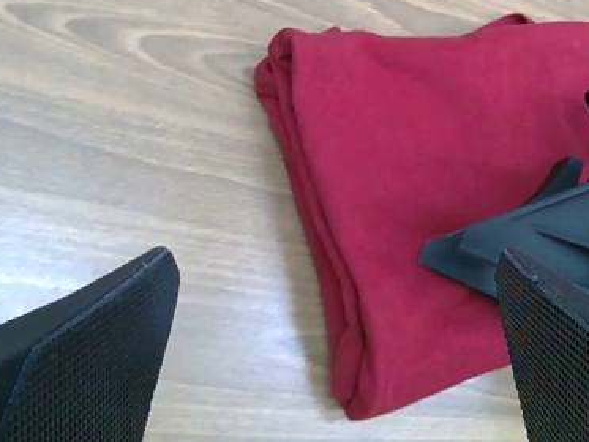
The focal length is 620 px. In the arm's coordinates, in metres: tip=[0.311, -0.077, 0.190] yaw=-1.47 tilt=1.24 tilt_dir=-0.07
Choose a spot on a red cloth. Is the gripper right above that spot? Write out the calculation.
Red cloth: pixel (412, 139)
Spot straight below the gripper: (190, 328)
Gap right in the image ≈ 0.113 m
Gap up in the image ≈ 0.108 m
Image right, in the arm's axes = (cos(yaw), sin(yaw)) = (cos(-1.47), sin(-1.47)) = (0.101, -0.995)
Image up, in the arm's axes = (-sin(yaw), cos(yaw)) = (0.995, 0.101)
Move = gap right × image right + gap up × image up = 0.113 × (0.101, -0.995) + 0.108 × (0.995, 0.101) = (0.119, -0.102) m
Target = tip + move = (0.311, -0.077) + (0.119, -0.102) = (0.430, -0.179) m
Length of the move = √(0.119² + (-0.102)²) = 0.157 m
Lined up (within 0.02 m)? 0.157 ≥ 0.02, so no
